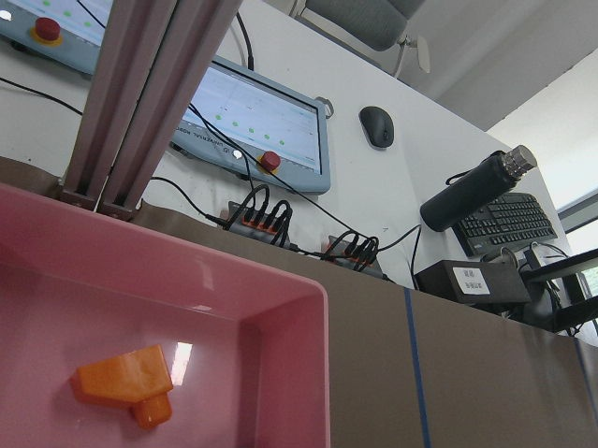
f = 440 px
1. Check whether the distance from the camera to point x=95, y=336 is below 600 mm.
Yes
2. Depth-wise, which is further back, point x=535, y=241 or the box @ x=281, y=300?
Point x=535, y=241
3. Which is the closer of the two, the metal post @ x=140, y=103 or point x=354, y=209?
The metal post @ x=140, y=103
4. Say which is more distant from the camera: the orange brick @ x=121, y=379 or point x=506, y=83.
Point x=506, y=83
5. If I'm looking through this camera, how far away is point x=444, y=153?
Approximately 1100 mm
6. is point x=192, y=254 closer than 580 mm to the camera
Yes
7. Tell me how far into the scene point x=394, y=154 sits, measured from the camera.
Approximately 966 mm
